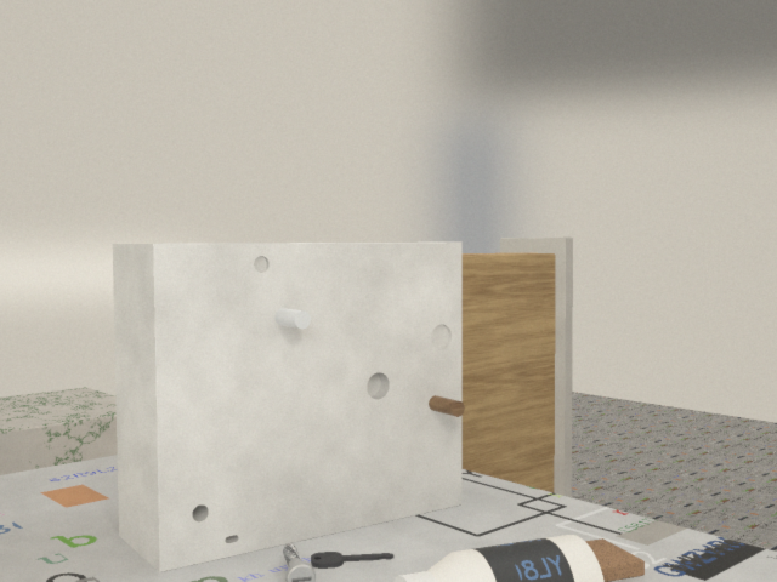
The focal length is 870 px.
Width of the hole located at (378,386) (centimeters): 1.7
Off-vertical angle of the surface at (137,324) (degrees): 0
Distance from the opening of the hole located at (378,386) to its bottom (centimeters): 1.0
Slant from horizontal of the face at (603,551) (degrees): 0
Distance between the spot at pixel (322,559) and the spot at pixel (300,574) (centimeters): 4.2
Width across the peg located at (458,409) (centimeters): 1.0
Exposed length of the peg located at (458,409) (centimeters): 2.5
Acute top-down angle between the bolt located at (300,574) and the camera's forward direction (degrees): 15
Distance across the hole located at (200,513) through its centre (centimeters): 1.0
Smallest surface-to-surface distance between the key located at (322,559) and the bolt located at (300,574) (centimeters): 0.8
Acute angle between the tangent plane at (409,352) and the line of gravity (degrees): 0
